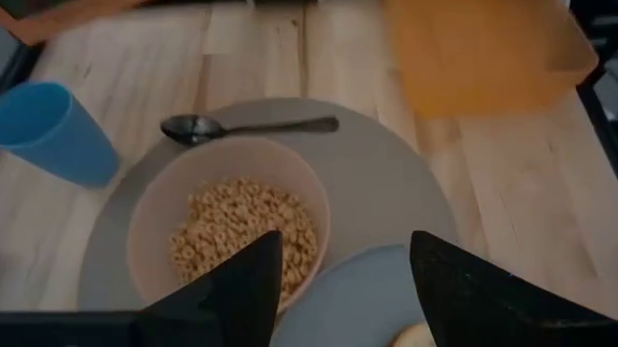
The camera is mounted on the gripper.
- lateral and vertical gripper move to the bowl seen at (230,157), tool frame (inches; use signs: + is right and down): (-3.9, 1.3)
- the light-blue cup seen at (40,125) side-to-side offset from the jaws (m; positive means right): -0.299
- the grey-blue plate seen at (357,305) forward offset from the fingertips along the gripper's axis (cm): 16.6
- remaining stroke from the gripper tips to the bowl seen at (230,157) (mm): 236
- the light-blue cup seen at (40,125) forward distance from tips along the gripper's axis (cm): 25.7
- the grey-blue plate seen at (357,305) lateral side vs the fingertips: right
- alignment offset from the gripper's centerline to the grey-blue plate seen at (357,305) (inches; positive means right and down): (0.9, 6.0)
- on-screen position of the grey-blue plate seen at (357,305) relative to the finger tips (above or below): below
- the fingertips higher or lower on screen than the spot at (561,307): higher
